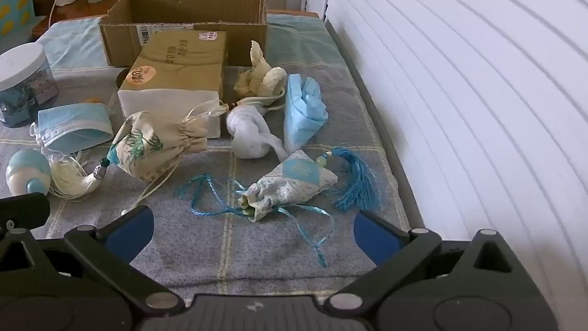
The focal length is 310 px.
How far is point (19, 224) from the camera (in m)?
0.117
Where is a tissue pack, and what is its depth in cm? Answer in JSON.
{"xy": [175, 86], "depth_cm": 27.0}
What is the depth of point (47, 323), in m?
0.040
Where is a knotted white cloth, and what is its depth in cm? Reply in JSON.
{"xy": [250, 134], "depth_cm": 26.6}
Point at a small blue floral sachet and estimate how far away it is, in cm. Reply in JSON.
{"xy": [290, 184], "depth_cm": 23.1}
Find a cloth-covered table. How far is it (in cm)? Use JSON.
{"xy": [223, 253], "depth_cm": 21.9}
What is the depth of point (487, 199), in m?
0.169
